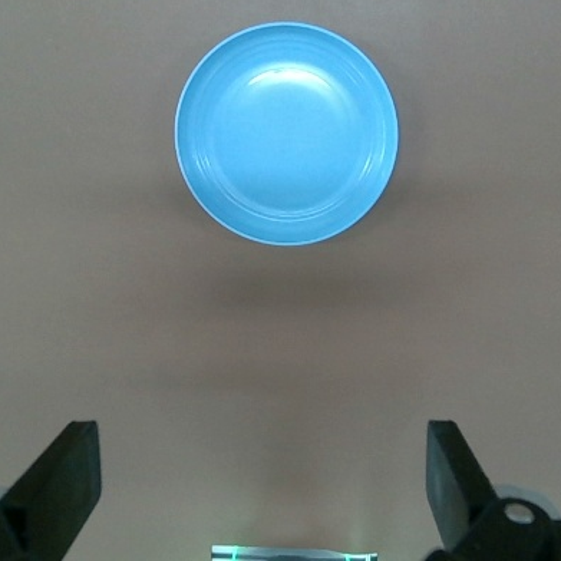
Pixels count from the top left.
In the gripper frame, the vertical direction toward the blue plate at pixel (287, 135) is up.
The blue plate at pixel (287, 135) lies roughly 374 mm from the fingertips.
